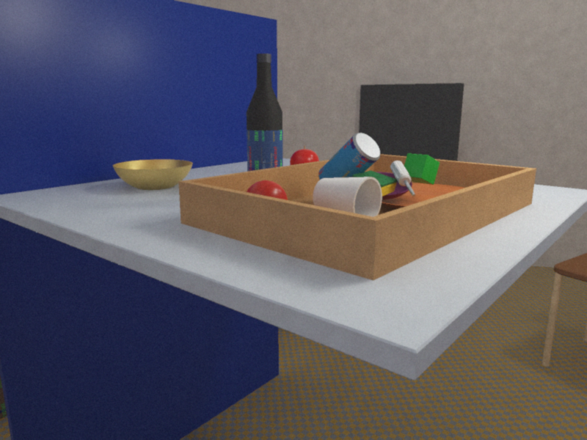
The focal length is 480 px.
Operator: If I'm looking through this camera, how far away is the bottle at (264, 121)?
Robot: 38.1 inches
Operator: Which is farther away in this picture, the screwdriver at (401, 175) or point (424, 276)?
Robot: The screwdriver at (401, 175)
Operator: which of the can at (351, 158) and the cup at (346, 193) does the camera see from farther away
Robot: The can
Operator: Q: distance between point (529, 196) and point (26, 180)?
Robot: 44.2 inches
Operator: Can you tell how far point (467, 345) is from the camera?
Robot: 89.6 inches
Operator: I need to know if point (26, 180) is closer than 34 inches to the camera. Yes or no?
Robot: No
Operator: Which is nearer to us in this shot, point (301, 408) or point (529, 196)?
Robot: Point (529, 196)
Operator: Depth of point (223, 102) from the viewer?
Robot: 61.0 inches
